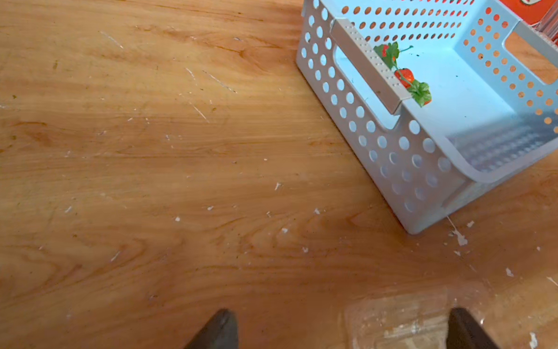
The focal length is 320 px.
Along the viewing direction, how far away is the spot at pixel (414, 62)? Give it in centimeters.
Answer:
36.2
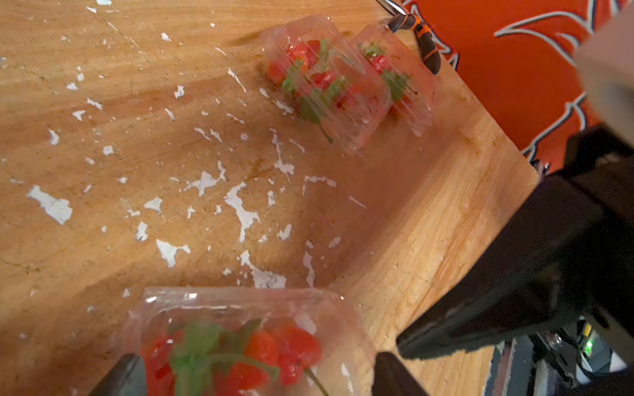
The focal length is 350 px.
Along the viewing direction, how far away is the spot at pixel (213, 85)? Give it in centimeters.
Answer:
22.8
